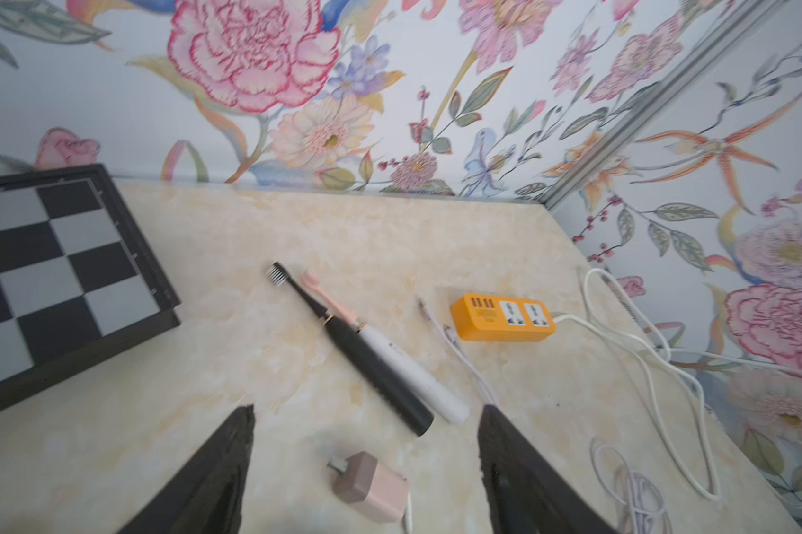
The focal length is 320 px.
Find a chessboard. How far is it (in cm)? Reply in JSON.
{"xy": [17, 272], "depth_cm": 22.0}
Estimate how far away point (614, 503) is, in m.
0.361
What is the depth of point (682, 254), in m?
0.638
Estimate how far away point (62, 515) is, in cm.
19.0
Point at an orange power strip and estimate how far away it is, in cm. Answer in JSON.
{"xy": [502, 317], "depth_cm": 42.3}
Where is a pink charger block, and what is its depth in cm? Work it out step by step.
Location: (370, 486)
Edges: (331, 461), (409, 513)
Span in pixels = √((409 − 331)² + (513 − 461)²) = 94 px
Physical span ≈ 6.8 cm
Distance from the camera = focal length × physical span ÷ span in pixels = 320 × 6.8 ÷ 94 = 23.1 cm
